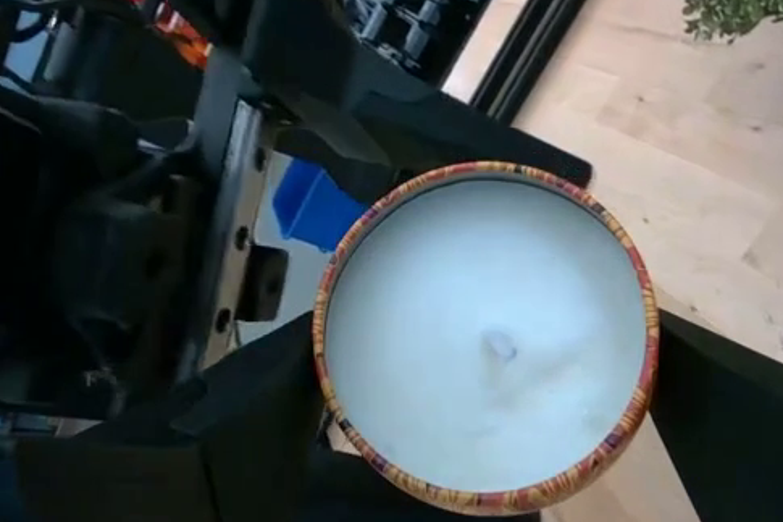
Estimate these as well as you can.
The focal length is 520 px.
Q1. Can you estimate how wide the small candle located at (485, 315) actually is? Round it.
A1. Roughly 2 inches

